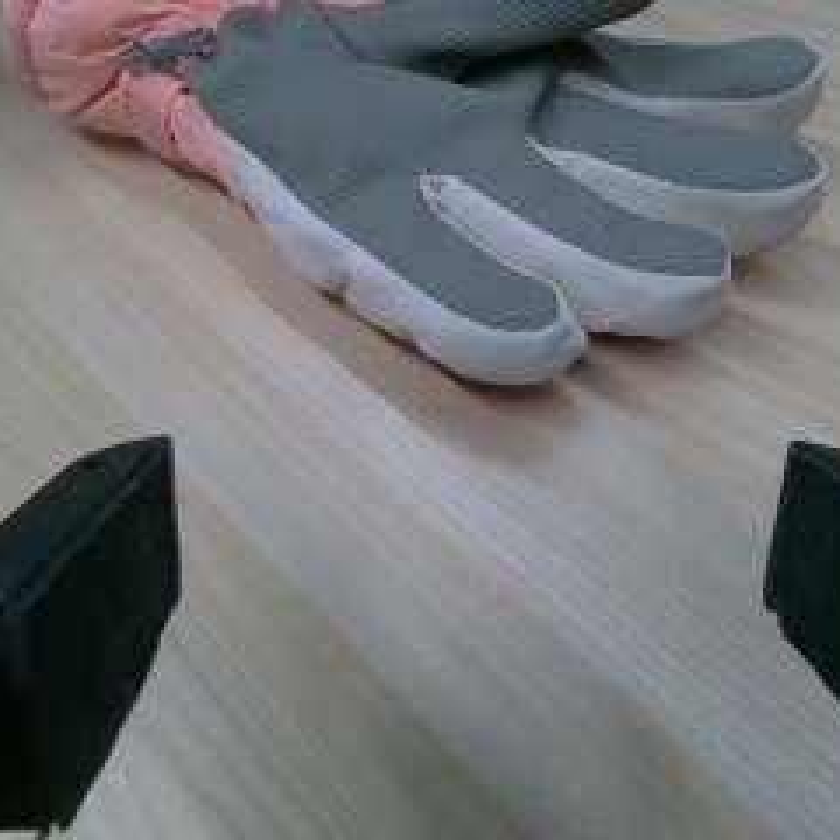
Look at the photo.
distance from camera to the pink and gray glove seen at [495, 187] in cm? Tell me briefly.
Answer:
Approximately 16.6 centimeters.
